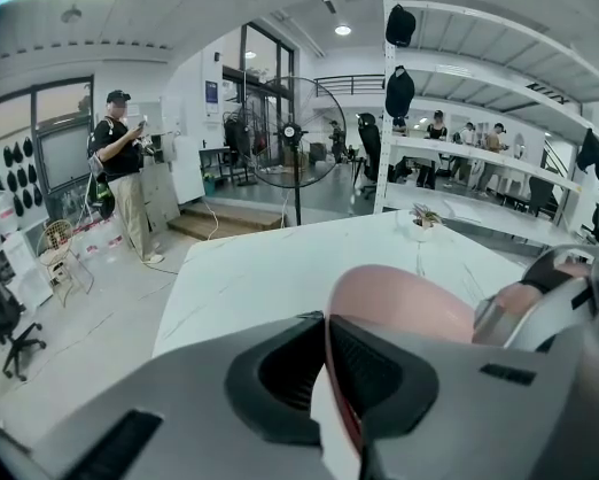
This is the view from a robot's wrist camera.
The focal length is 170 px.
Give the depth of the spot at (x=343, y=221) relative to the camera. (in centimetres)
It's about 48.8 centimetres away.
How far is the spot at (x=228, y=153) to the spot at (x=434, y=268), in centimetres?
Around 408.6 centimetres, point to point.
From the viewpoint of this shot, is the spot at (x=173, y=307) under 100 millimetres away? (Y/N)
N
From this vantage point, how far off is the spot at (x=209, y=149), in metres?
2.864 metres from the camera.
